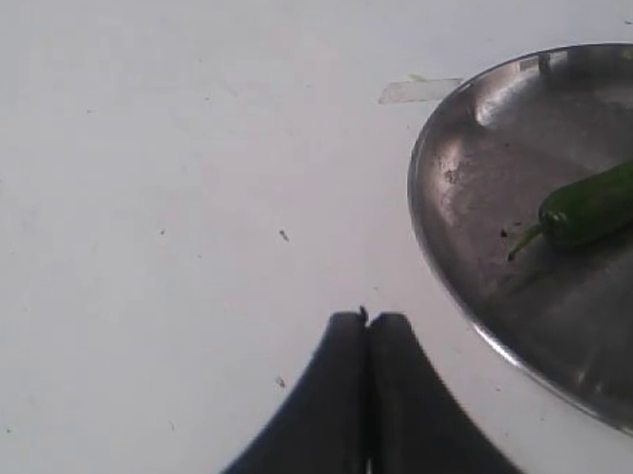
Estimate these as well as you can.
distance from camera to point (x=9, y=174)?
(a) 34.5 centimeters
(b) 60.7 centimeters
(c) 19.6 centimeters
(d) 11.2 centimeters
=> a
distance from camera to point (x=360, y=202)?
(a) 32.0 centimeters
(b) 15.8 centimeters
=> a
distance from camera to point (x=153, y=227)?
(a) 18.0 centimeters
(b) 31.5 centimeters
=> b
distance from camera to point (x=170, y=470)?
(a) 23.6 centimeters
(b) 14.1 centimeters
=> a
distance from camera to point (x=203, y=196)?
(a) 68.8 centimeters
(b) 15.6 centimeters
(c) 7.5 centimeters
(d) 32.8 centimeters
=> d
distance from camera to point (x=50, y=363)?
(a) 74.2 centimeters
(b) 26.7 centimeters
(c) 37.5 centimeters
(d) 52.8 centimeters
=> b
